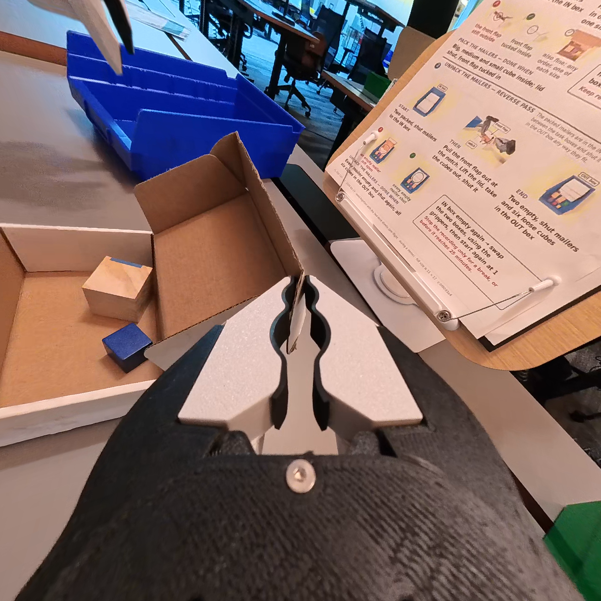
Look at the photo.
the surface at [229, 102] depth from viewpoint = 53.7 cm
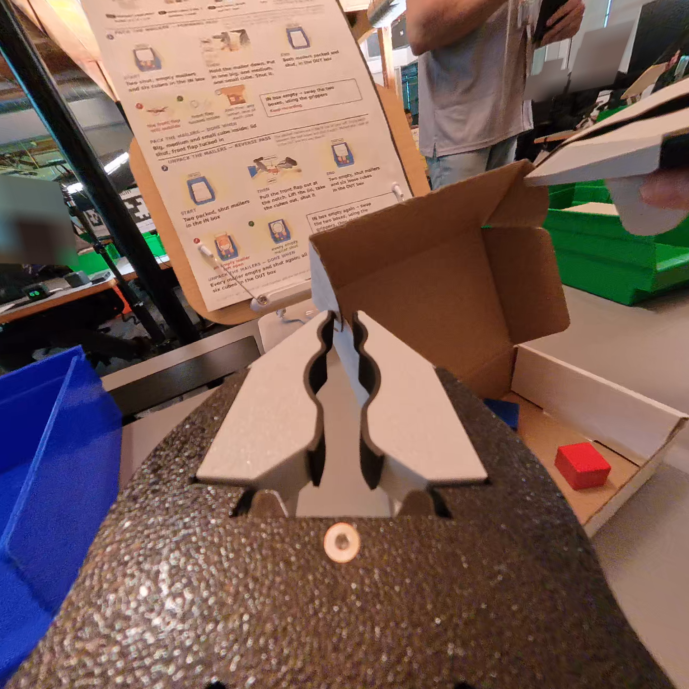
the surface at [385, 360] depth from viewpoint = 10.1 cm
